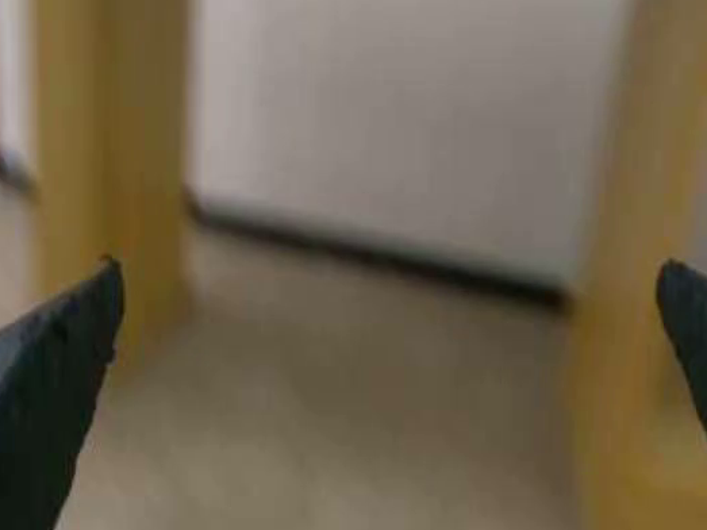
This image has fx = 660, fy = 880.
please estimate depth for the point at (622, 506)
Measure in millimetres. 700 millimetres
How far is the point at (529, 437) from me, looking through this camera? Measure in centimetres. 89.1 centimetres
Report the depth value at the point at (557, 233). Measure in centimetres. 124.1 centimetres
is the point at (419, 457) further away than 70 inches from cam no
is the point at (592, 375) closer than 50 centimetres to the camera no
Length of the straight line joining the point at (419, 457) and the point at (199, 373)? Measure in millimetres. 317 millimetres
